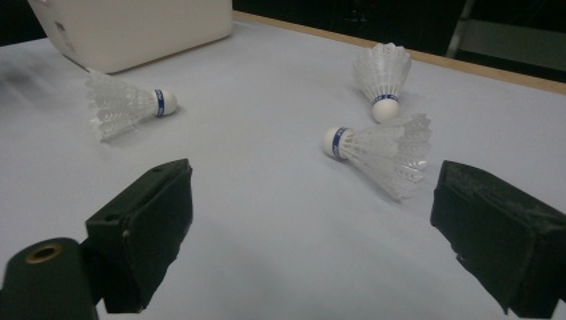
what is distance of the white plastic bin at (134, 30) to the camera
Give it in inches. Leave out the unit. 14.4
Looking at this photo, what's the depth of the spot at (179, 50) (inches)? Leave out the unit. 16.9
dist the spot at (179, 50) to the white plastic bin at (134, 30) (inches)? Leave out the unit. 2.8
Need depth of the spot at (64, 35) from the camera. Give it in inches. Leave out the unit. 14.0
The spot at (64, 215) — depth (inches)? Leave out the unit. 8.1
